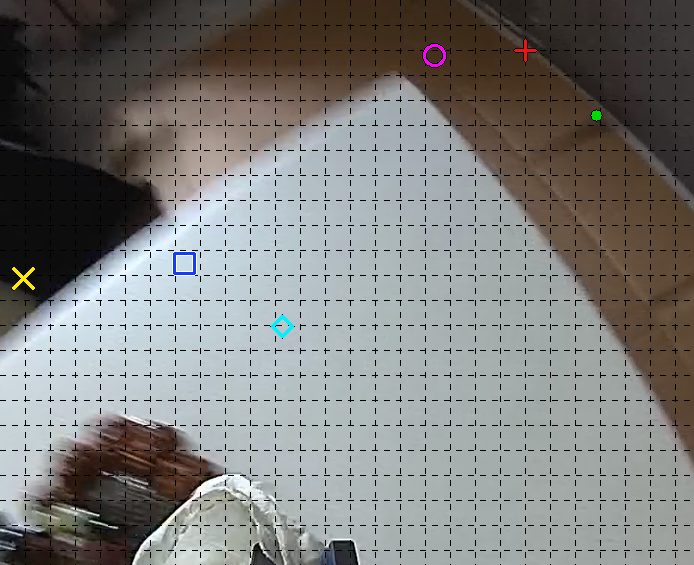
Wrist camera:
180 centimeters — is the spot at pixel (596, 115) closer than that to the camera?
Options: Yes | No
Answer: Yes
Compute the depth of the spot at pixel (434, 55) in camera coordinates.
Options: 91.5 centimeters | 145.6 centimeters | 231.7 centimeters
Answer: 91.5 centimeters
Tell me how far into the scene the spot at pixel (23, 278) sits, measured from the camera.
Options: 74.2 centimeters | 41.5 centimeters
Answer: 74.2 centimeters
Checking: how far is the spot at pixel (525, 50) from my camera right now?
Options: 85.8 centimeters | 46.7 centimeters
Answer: 85.8 centimeters
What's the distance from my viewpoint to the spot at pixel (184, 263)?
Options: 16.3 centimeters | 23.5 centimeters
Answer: 23.5 centimeters
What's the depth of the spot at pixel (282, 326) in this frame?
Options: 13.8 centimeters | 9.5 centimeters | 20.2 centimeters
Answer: 20.2 centimeters
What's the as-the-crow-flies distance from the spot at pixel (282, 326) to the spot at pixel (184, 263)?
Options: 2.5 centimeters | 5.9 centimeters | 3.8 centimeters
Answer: 5.9 centimeters
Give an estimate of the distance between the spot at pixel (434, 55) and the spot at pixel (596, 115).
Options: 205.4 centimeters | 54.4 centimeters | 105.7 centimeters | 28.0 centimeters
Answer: 28.0 centimeters
